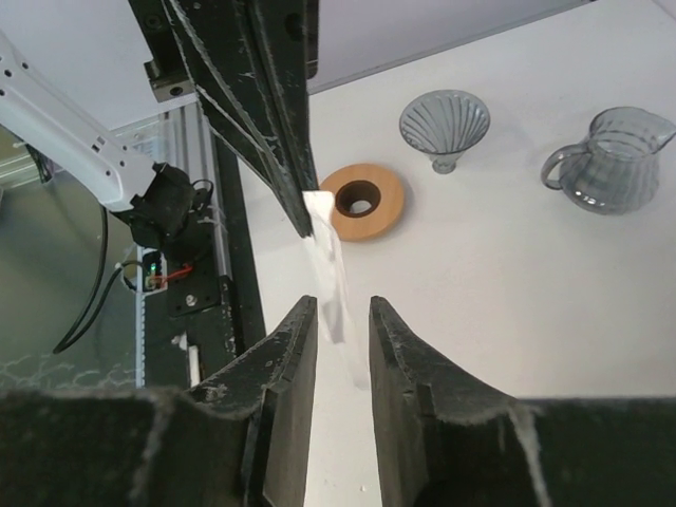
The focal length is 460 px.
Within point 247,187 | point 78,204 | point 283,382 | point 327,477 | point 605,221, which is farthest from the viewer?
point 78,204

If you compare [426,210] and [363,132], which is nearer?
[426,210]

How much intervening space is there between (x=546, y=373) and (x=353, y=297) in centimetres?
22.9

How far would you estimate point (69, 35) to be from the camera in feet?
2.178

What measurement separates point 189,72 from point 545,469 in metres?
0.201

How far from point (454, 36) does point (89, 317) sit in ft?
2.454

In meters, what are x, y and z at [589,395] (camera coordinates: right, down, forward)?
(0.252, 0.142, 0.447)

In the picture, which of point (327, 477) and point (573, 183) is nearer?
point (327, 477)

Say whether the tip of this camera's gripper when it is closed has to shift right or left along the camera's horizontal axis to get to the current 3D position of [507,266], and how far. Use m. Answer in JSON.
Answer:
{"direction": "right", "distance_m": 0.199}

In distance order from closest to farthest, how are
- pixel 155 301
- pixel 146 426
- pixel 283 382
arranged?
pixel 146 426, pixel 283 382, pixel 155 301

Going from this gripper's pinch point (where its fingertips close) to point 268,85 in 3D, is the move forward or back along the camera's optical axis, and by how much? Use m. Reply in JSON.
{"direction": "forward", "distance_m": 0.021}

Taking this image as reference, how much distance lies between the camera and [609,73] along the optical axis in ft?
2.133

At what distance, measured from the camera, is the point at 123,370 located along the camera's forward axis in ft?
1.873

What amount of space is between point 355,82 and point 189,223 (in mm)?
363

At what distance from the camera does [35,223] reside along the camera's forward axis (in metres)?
0.744

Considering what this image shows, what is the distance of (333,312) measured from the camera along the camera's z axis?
16.9cm

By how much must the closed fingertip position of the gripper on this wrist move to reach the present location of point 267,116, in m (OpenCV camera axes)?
(-0.028, -0.069, 0.024)

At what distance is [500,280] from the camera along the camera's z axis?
52.7 cm

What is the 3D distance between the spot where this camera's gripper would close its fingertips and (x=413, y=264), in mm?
422

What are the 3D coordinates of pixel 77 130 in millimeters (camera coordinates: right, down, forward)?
(-256, -121, 450)

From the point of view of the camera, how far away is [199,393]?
0.245 ft

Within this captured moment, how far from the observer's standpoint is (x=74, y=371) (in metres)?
0.586

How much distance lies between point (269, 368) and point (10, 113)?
452 millimetres

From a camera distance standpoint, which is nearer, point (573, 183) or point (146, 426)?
point (146, 426)

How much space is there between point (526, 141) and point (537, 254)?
0.590 ft

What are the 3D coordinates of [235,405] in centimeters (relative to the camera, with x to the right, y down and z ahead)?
(-1.5, 2.3, 6.8)

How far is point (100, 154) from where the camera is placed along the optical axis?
0.468m
